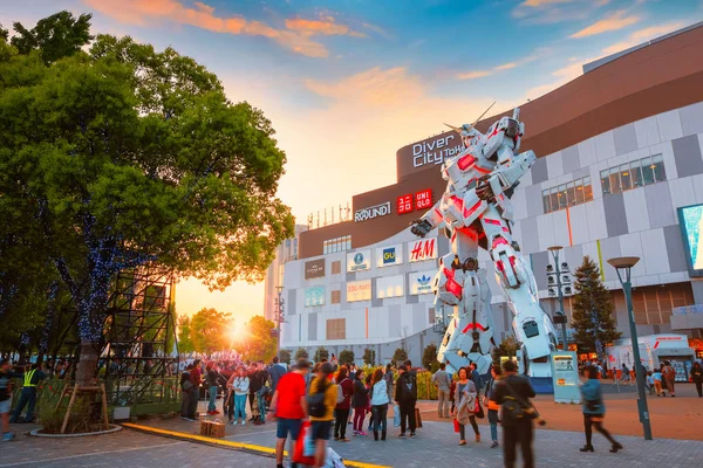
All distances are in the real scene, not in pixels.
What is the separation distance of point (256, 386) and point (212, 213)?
226 inches

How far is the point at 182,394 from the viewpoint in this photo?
15.2 m

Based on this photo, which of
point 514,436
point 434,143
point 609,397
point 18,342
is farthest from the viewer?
point 434,143

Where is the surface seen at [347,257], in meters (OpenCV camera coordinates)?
(-0.65, 3.82, 71.50)

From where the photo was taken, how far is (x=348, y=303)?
230 feet

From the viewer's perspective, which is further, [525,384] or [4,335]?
[4,335]

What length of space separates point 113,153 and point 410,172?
186 feet

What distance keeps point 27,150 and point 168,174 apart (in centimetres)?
373

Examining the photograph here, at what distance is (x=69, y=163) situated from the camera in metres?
11.3

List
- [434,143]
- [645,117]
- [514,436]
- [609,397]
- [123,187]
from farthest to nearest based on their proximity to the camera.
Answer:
[434,143], [645,117], [609,397], [123,187], [514,436]

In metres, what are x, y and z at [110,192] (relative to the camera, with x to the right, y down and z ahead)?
(-6.00, -1.04, 11.22)

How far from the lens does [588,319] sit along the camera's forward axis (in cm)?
3797

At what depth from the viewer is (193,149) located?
508 inches

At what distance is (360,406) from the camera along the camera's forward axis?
11.4 meters

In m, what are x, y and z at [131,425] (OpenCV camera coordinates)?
(-6.43, 5.61, 13.16)

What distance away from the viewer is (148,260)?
13695 millimetres

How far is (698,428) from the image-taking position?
11.1 m

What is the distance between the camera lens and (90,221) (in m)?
12.5

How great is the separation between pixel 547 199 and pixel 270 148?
4088 centimetres

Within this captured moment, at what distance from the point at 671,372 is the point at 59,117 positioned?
2711 cm

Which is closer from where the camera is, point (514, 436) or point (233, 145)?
point (514, 436)

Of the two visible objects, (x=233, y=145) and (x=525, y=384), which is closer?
(x=525, y=384)

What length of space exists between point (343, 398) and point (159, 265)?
28.1 ft
